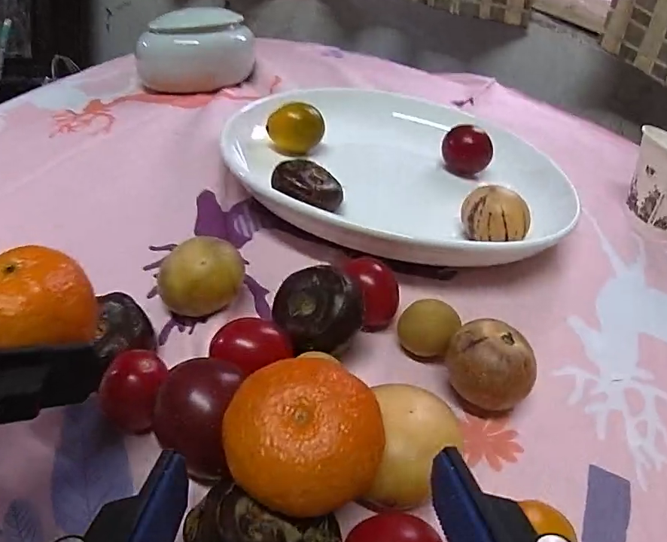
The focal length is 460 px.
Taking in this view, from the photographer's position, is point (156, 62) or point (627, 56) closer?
point (156, 62)

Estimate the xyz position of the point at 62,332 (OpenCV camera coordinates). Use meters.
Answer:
(-0.073, 0.014, 0.109)

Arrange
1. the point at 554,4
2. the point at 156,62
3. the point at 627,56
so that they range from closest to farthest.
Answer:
1. the point at 156,62
2. the point at 627,56
3. the point at 554,4

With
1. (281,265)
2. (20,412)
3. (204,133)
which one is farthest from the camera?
(204,133)

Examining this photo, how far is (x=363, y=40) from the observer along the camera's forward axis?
40.53 inches

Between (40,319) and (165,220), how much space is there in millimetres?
174

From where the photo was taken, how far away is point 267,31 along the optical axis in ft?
3.625

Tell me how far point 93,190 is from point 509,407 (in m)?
0.292

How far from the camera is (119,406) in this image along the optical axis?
0.149 m

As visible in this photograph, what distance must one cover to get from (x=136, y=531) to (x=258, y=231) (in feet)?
0.681

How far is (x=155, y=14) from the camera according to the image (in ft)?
3.897

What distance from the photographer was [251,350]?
169 mm

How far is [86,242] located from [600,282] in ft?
1.061

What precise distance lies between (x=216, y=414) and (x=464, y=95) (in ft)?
1.668

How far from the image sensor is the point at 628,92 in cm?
81.8

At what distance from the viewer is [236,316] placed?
211mm

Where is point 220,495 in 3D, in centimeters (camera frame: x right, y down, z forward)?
(-3.4, 6.6, 12.3)

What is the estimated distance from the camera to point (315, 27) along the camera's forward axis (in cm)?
105.4

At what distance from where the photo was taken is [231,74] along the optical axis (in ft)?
1.545

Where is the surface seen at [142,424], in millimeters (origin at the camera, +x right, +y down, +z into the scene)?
(-70, 54, 152)

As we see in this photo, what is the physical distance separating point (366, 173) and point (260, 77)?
24.9cm

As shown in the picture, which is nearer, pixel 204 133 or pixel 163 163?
pixel 163 163

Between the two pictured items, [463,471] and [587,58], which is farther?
[587,58]
